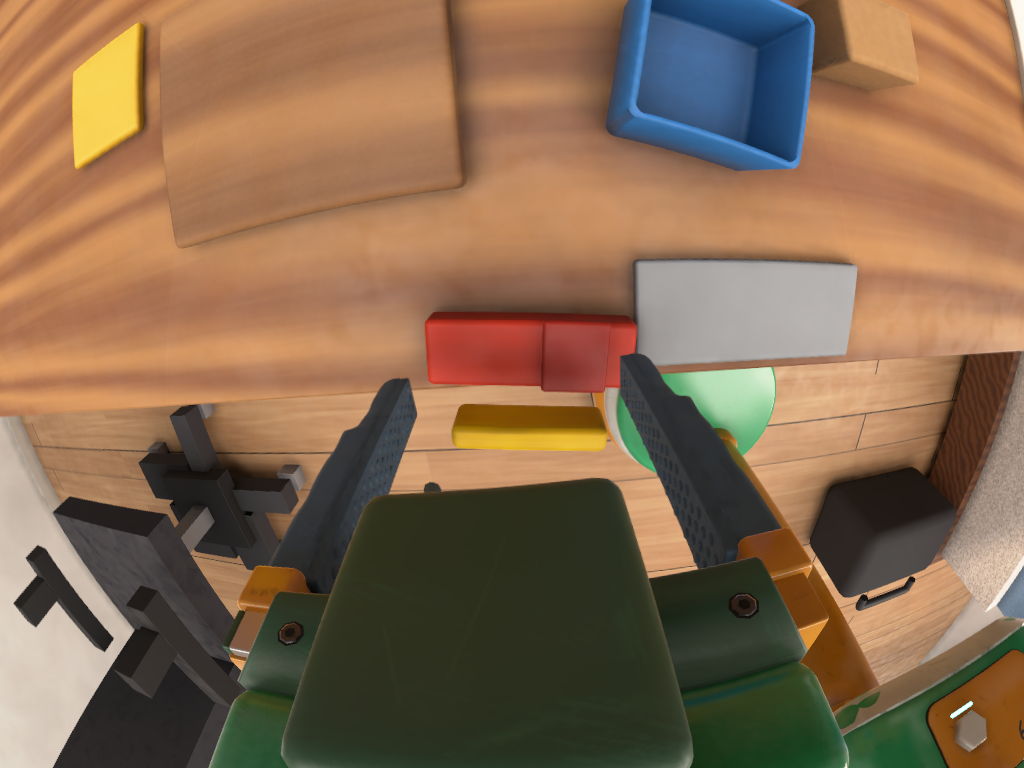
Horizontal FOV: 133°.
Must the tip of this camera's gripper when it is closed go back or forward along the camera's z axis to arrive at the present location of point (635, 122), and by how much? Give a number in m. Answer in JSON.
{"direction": "back", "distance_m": 0.036}

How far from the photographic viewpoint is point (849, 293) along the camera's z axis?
184 millimetres

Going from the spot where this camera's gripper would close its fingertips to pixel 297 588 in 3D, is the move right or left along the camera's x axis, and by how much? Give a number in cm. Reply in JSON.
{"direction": "left", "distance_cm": 4.4}

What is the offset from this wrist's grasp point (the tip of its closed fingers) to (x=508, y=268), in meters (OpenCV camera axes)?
(-0.003, -0.054, 0.030)

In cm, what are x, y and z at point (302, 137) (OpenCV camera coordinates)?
(-9.2, -10.8, 15.8)

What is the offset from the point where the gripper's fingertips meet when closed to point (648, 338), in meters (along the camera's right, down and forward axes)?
(0.063, -0.022, 0.032)

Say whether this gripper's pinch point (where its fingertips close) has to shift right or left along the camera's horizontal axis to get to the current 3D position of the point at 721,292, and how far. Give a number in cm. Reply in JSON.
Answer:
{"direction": "right", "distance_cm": 9.8}

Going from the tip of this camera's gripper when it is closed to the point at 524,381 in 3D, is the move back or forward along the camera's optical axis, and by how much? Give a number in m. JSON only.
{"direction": "forward", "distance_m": 0.033}

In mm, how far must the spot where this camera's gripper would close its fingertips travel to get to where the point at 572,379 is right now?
38

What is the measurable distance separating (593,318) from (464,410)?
72mm

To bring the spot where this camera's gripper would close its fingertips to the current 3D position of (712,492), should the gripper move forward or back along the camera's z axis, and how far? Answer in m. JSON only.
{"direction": "back", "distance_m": 0.081}

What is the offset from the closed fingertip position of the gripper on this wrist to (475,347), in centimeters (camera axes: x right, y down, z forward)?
(-1.8, -1.7, 2.7)

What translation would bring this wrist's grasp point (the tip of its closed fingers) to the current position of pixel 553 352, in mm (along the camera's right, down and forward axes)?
(17, -14, 23)

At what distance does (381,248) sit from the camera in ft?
0.642

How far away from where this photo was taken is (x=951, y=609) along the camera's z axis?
1583 mm

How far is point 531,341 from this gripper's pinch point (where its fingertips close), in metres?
0.032

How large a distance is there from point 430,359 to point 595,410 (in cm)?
7.8

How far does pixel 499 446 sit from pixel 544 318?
6.5 cm

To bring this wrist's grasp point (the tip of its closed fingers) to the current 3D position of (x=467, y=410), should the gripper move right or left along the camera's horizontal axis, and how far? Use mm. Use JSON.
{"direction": "left", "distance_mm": 19}

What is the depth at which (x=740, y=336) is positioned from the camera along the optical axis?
0.198 meters
